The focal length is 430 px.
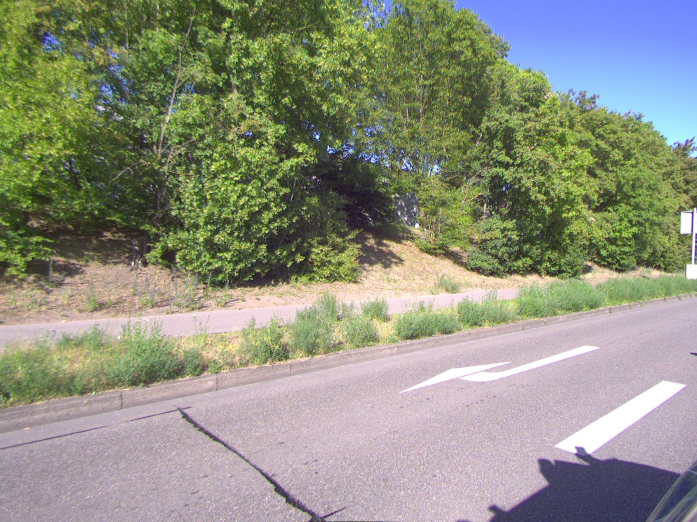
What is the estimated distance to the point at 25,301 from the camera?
7.82 meters

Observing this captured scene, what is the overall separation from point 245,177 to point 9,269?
5532 millimetres

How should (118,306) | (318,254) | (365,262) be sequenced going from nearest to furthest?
1. (118,306)
2. (318,254)
3. (365,262)

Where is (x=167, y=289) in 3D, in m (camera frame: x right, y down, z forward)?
(-4.02, 0.61, 9.64)

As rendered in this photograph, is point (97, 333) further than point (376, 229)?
No

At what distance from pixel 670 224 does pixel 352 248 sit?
27.9 meters

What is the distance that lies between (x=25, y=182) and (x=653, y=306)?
17740mm

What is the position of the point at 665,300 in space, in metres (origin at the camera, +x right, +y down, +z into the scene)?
(12.08, 1.45, 16.32)

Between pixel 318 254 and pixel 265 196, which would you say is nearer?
pixel 265 196

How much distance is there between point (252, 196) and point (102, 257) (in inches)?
147

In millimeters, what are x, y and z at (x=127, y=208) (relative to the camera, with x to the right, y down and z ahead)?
(-5215, -1201, 10266)

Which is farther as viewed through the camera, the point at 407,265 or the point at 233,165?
the point at 407,265

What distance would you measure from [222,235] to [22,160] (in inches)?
149

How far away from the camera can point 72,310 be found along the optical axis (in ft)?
26.0

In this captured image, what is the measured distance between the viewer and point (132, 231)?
11854 millimetres

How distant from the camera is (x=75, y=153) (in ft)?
31.2

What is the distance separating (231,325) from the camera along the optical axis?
743 centimetres

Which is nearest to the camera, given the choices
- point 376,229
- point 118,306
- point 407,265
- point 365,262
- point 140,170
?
point 118,306

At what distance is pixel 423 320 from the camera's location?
766 centimetres

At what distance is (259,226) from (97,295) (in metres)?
3.74

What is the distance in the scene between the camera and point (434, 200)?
1982cm

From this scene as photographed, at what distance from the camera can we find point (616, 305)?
1300 centimetres

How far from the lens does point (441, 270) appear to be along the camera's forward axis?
667 inches
